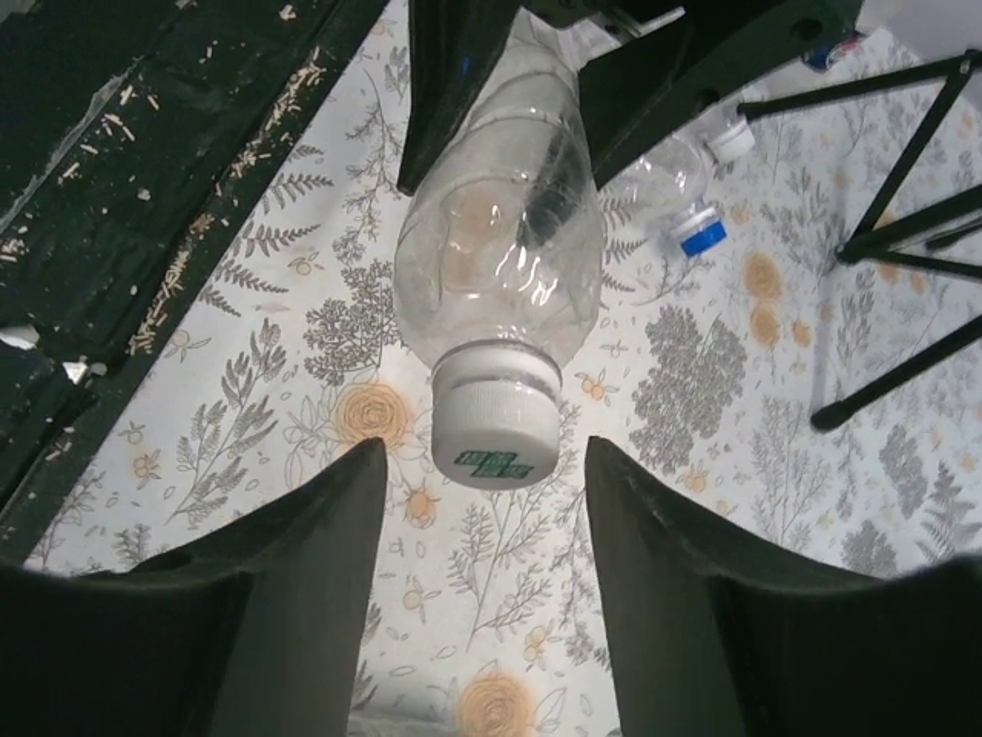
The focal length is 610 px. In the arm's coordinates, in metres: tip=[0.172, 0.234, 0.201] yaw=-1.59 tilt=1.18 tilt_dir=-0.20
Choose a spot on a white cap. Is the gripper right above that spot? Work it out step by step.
White cap: at (496, 390)
Where the gripper would land: (486, 452)
Error right in the picture: about -0.007 m
Error up in the picture: about 0.011 m
Picture right, in the arm's axes = (cos(yaw), sin(yaw)) = (cos(-1.59), sin(-1.59)) = (-0.019, -1.000)
Picture up, in the arm's axes = (-sin(yaw), cos(yaw)) = (1.000, -0.019)
Move = error right * picture right + error up * picture up = -0.007 * (-0.019, -1.000) + 0.011 * (1.000, -0.019) = (0.011, 0.007) m
New position = tip + move = (0.172, 0.234) + (0.011, 0.007) = (0.183, 0.241) m
Distance to move = sqrt(0.011^2 + 0.007^2) = 0.013 m
Lined up (within 0.02 m)? 0.013 < 0.02, so yes
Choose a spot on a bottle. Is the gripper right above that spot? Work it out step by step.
Bottle: at (496, 280)
Where the gripper would land: (486, 452)
Error right in the picture: about -0.004 m
Error up in the picture: about 0.040 m
Picture right, in the arm's axes = (cos(yaw), sin(yaw)) = (cos(-1.59), sin(-1.59)) = (-0.019, -1.000)
Picture up, in the arm's axes = (-sin(yaw), cos(yaw)) = (1.000, -0.019)
Move = error right * picture right + error up * picture up = -0.004 * (-0.019, -1.000) + 0.040 * (1.000, -0.019) = (0.040, 0.003) m
New position = tip + move = (0.172, 0.234) + (0.040, 0.003) = (0.212, 0.237) m
Distance to move = sqrt(0.040^2 + 0.003^2) = 0.040 m
Lined up (within 0.02 m)? 0.040 >= 0.02, so no
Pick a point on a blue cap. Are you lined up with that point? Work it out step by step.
Blue cap: at (714, 231)
Where the gripper would land: (486, 452)
Error right in the picture: about 0.220 m
Error up in the picture: about 0.177 m
Picture right, in the arm's axes = (cos(yaw), sin(yaw)) = (cos(-1.59), sin(-1.59)) = (-0.019, -1.000)
Picture up, in the arm's axes = (-sin(yaw), cos(yaw)) = (1.000, -0.019)
Move = error right * picture right + error up * picture up = 0.220 * (-0.019, -1.000) + 0.177 * (1.000, -0.019) = (0.173, -0.223) m
New position = tip + move = (0.172, 0.234) + (0.173, -0.223) = (0.345, 0.011) m
Distance to move = sqrt(0.173^2 + (-0.223)^2) = 0.282 m
Lined up (within 0.02 m)? 0.282 >= 0.02, so no
